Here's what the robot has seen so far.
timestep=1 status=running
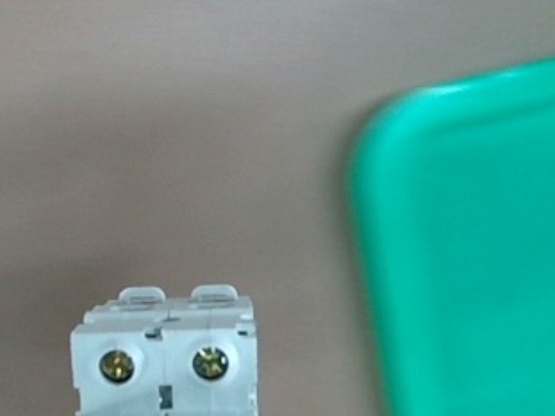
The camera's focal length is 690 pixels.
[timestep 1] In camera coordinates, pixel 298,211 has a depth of 0.30 meters.
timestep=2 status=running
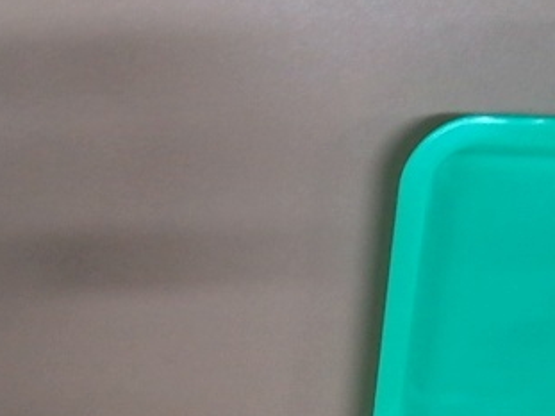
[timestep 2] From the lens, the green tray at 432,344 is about 0.39 meters away.
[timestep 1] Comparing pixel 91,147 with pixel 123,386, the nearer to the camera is pixel 123,386.
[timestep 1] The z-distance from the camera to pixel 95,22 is 0.27 meters.
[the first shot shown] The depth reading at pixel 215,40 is 0.28 meters.
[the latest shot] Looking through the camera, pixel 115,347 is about 0.38 meters away.
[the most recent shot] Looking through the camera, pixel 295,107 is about 0.35 meters away.
